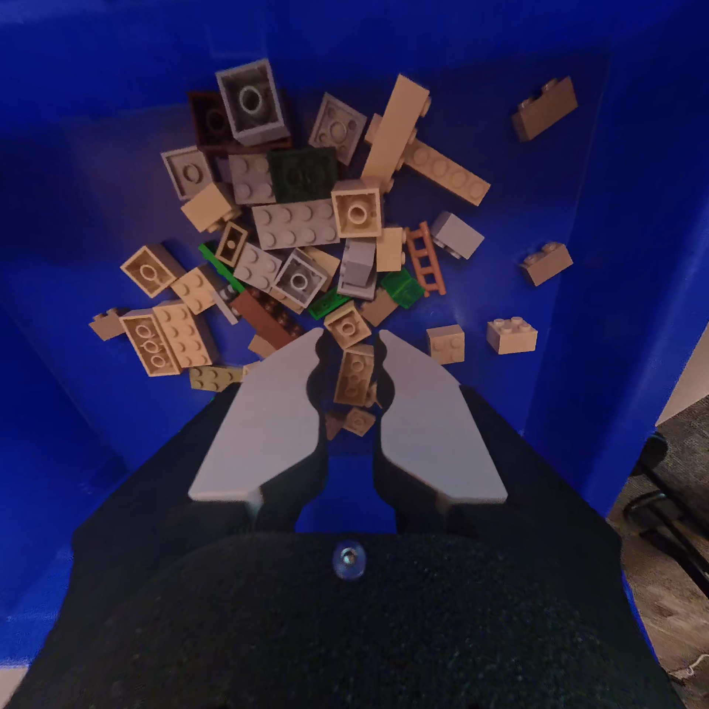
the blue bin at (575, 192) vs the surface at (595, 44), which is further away The blue bin at (575, 192).
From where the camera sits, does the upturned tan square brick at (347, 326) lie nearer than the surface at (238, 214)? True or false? False.
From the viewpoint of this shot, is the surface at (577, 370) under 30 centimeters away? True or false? True.
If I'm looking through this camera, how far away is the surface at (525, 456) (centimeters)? 7.2 centimeters.
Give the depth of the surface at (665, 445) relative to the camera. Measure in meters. 1.119 meters.
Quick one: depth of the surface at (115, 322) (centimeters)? 13.9 centimeters.
